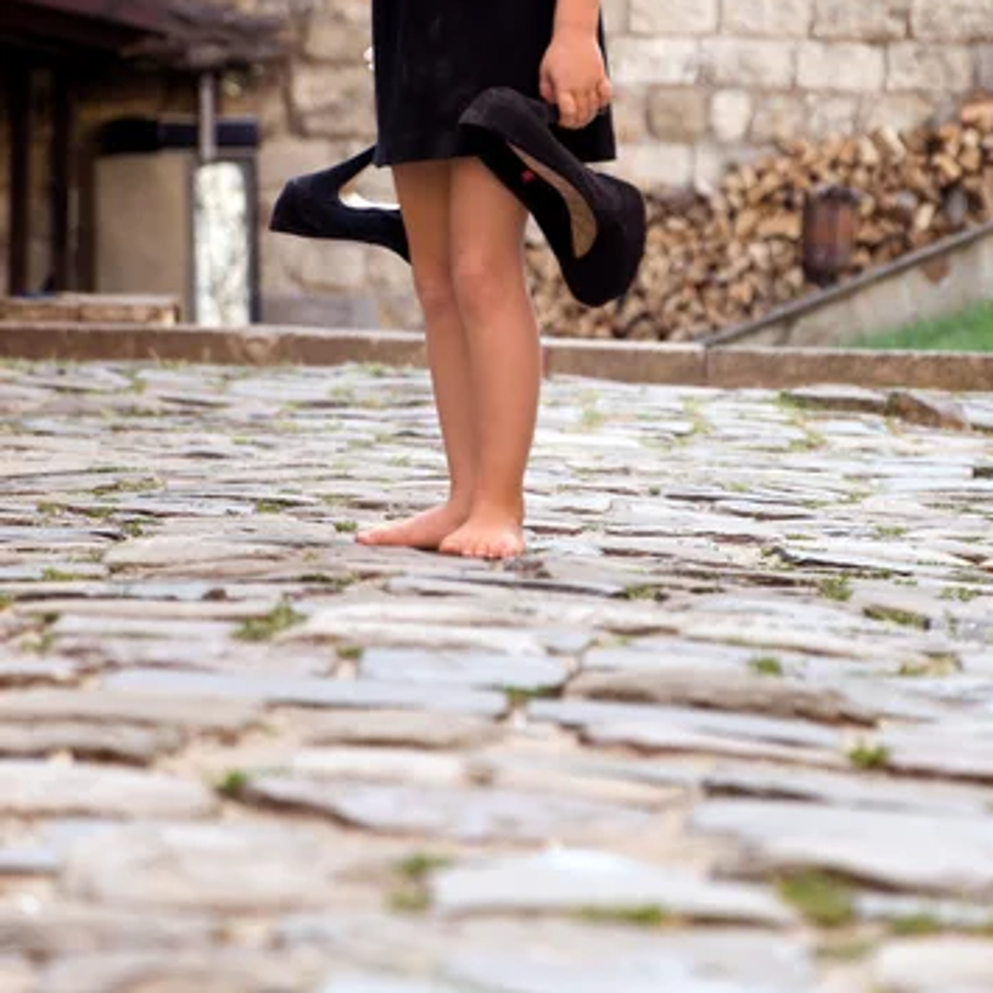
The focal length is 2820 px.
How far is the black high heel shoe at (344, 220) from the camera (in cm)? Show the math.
Edges: (269, 223), (403, 223)
True size across the line of sight ≈ 21.3 cm
Apparent size = 403 − 269 = 134 px
Depth = focal length × true size ÷ apparent size = 2820 × 21.3 ÷ 134 = 448.3 cm
